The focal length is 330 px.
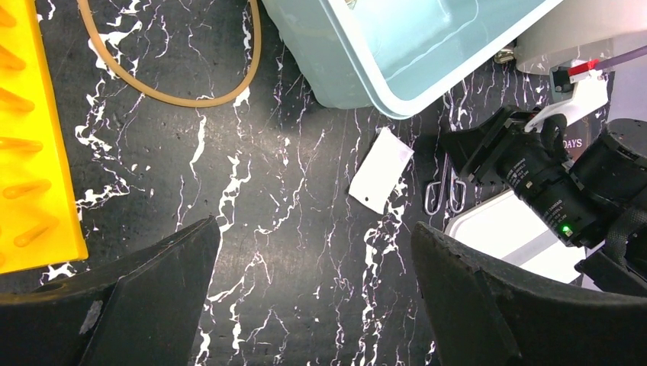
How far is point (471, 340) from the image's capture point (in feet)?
0.30

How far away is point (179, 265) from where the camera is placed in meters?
0.11

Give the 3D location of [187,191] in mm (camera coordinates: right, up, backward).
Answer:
(-130, -6, -330)

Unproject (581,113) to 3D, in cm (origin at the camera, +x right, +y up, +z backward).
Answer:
(26.4, 7.2, -32.5)

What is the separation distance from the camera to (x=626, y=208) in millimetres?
272

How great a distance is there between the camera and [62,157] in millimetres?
278

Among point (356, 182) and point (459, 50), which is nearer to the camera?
point (459, 50)

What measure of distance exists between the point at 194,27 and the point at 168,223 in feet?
0.64

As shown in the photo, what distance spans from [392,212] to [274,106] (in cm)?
20.7

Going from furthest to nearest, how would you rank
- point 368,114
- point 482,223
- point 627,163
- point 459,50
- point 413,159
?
point 482,223 > point 413,159 > point 368,114 > point 459,50 > point 627,163

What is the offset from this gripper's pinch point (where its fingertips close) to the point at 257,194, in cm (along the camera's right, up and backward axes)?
(-6.3, 0.9, -21.1)

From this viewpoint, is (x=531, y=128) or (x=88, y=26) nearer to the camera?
(x=88, y=26)

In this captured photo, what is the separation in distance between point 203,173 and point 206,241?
0.22 m

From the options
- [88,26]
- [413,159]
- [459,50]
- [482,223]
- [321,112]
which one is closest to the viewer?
[88,26]

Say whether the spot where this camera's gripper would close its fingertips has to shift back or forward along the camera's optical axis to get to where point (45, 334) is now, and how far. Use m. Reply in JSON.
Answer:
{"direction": "back", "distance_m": 0.094}

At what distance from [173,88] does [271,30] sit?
122 mm

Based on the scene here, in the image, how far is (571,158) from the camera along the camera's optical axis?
13.14 inches

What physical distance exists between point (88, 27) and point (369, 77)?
247 millimetres

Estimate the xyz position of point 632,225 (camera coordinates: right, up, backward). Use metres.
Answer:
(0.257, -0.032, -0.266)

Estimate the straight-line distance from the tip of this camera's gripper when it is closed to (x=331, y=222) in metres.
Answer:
0.26

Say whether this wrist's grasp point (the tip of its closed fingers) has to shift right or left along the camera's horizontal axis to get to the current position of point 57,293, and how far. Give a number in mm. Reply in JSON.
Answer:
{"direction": "left", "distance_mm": 50}

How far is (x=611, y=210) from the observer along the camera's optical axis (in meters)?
0.28

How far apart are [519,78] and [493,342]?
22.62 inches

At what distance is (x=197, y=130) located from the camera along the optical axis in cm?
32.9

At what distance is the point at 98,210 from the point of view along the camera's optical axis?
29.8 centimetres

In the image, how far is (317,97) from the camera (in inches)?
14.53
